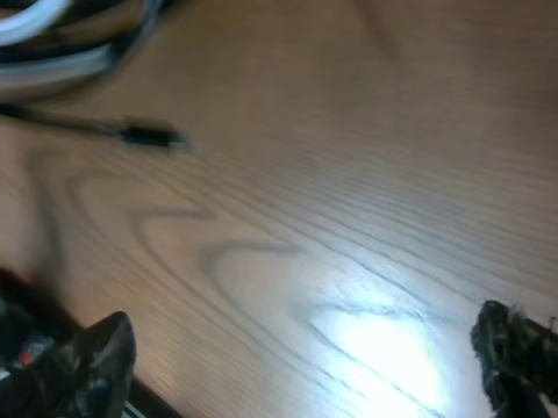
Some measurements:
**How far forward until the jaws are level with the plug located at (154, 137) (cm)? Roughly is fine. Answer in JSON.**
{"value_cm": 26}

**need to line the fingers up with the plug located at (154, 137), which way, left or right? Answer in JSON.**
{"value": "left"}

